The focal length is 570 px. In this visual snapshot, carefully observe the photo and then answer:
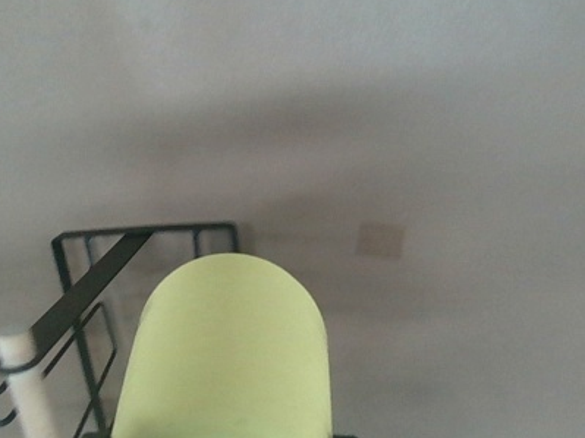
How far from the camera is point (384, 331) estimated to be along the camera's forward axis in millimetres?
400

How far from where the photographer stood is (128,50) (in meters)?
0.355

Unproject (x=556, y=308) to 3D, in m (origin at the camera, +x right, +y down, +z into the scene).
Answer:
(0.176, 0.060, 0.385)

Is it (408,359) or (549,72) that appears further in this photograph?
(408,359)

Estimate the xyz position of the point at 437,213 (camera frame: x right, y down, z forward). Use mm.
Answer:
(93, -3, 372)

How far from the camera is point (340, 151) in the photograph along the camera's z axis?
0.365m

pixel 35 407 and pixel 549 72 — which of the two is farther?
pixel 549 72

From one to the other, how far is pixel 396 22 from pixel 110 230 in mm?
229

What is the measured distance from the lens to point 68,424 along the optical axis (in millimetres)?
450

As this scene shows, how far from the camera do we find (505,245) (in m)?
0.375

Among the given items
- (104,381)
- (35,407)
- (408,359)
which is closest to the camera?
(35,407)

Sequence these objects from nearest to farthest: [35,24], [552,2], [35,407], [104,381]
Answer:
[35,407] → [552,2] → [35,24] → [104,381]

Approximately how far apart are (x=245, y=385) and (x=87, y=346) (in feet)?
1.062

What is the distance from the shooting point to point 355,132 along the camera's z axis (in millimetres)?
360

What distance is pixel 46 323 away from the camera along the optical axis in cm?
25.9

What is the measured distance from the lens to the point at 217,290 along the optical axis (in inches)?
7.21

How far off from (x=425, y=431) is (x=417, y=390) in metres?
0.037

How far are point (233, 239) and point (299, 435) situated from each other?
0.260 metres

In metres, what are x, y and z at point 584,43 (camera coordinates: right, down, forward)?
(0.165, -0.099, 0.335)

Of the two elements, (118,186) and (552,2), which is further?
(118,186)

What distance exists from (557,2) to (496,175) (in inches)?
3.97

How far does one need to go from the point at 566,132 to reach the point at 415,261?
4.68 inches

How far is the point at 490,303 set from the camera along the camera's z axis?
0.388 m
